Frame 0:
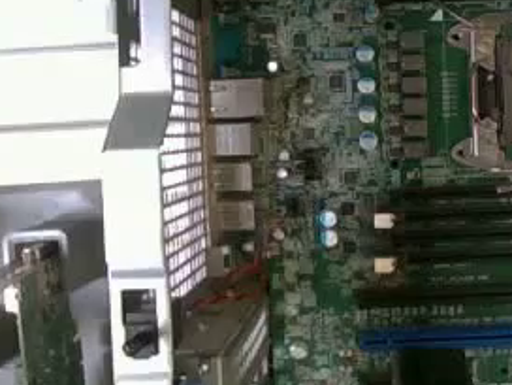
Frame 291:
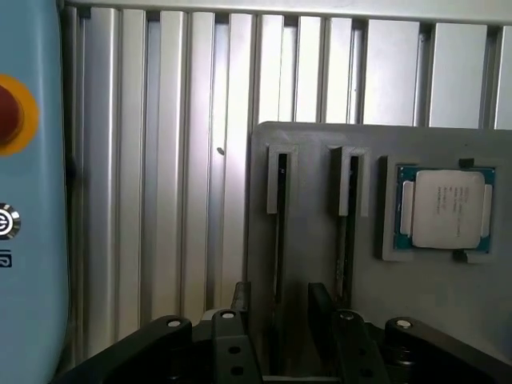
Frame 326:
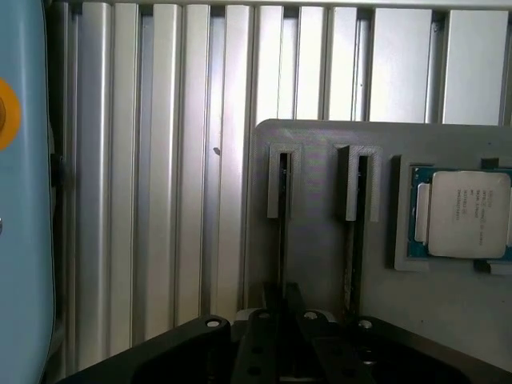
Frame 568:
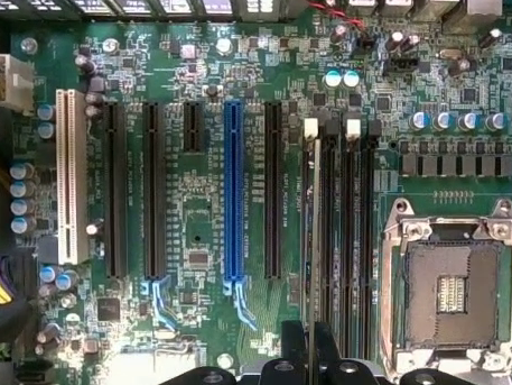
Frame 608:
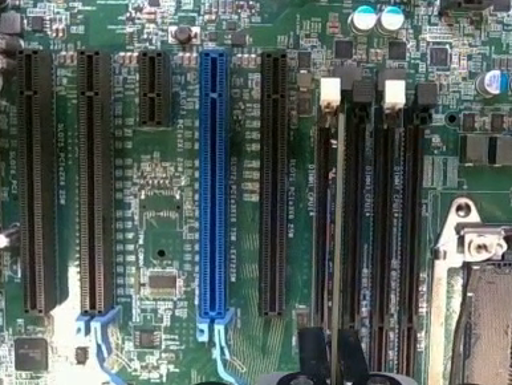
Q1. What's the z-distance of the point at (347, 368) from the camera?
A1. about 120 millimeters

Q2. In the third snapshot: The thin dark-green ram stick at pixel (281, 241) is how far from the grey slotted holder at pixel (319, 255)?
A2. about 22 millimeters

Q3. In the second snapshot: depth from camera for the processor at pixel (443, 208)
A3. about 168 millimeters

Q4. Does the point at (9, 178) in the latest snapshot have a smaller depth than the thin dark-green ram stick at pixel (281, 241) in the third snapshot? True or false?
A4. false

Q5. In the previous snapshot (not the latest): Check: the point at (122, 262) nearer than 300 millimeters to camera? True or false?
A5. true

